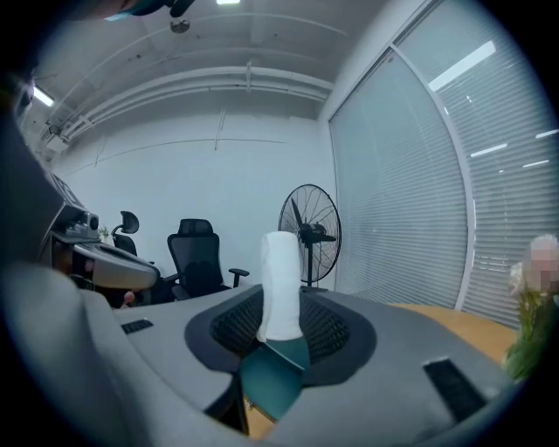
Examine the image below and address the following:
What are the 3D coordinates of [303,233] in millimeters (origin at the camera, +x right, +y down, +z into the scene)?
(200, 103, 1039)

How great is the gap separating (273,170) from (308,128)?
0.881m

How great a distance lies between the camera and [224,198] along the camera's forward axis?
4.700ft

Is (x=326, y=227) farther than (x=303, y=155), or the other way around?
(x=303, y=155)

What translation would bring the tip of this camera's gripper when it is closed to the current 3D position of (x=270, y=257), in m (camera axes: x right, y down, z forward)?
(0.000, -0.022, 0.001)

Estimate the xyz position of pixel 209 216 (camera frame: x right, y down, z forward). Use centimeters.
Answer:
(-78.9, -5.3, 139.9)

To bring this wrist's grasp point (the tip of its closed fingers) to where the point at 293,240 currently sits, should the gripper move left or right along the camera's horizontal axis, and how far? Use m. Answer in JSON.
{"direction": "right", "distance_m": 0.021}

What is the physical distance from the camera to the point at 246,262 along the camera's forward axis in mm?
1456

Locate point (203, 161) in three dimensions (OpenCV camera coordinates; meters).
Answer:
(-0.918, -0.728, 1.398)

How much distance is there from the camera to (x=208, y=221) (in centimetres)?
132.1

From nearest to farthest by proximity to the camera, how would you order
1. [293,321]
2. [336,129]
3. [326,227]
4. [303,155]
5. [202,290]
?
1. [293,321]
2. [326,227]
3. [202,290]
4. [336,129]
5. [303,155]

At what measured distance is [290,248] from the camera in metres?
0.112

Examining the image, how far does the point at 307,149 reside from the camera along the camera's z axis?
161.8 centimetres

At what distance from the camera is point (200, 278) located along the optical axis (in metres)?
1.144

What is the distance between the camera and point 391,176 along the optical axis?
70.0cm

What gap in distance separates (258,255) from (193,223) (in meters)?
0.779

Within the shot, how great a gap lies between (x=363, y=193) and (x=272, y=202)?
955 millimetres

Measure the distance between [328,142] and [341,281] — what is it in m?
1.596

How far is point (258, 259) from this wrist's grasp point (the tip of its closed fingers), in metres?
1.445

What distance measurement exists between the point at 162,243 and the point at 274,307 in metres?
1.843

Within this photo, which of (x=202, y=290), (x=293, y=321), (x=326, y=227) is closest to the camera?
(x=293, y=321)

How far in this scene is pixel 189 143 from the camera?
1.370m

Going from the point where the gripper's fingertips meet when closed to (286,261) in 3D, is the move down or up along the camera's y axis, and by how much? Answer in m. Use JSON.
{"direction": "up", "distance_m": 0.019}

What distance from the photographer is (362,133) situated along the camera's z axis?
2.987 feet

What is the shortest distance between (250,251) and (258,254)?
0.312 ft

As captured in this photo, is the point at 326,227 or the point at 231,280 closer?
the point at 326,227

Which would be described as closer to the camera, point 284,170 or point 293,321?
point 293,321
